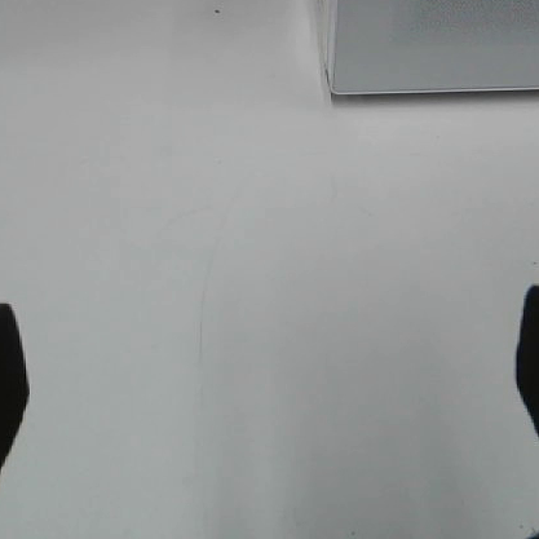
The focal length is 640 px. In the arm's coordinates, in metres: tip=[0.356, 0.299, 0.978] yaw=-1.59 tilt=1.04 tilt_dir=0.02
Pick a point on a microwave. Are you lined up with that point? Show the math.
Microwave: pixel (434, 5)
Going straight down, the gripper lands: below the image
Error right in the image ≈ 0.110 m
Error up in the image ≈ 0.343 m
Image right, in the arm's axes = (cos(yaw), sin(yaw)) = (cos(-1.59), sin(-1.59)) = (-0.019, -1.000)
Image up, in the arm's axes = (-sin(yaw), cos(yaw)) = (1.000, -0.019)
Move = error right × image right + error up × image up = 0.110 × (-0.019, -1.000) + 0.343 × (1.000, -0.019) = (0.341, -0.117) m
New position = tip + move = (0.356, 0.299) + (0.341, -0.117) = (0.697, 0.182) m
Distance to move = √(0.341² + (-0.117)²) = 0.361 m
Lined up (within 0.02 m)? 0.361 ≥ 0.02, so no
